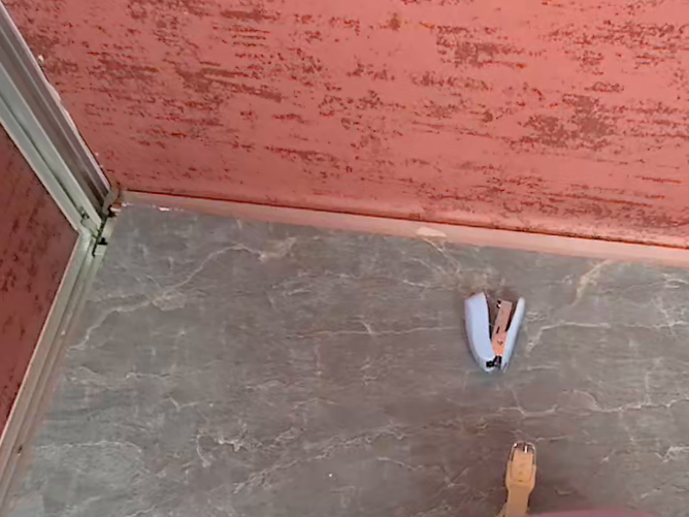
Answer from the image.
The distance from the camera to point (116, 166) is 0.703 meters.
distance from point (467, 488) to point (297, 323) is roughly 0.196 meters
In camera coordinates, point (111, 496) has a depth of 0.534 meters.
